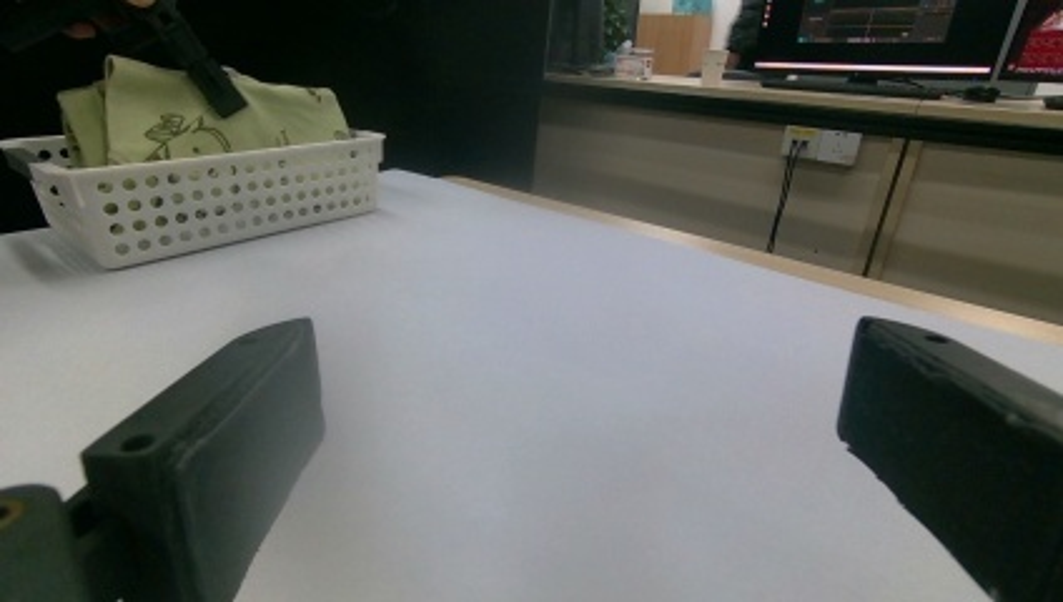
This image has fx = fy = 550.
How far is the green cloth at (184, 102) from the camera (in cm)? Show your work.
Actual size: about 20.0 cm
Edge pixels: (62, 116), (324, 88)
Apparent size = sqrt((324 - 62)^2 + (116 - 88)^2) = 263 px
Distance from the camera = focal length * actual size / apparent size = 550 * 20.0 / 263 = 41.8 cm
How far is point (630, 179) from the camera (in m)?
1.788
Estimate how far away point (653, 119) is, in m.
1.671
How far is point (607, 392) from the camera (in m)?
0.278
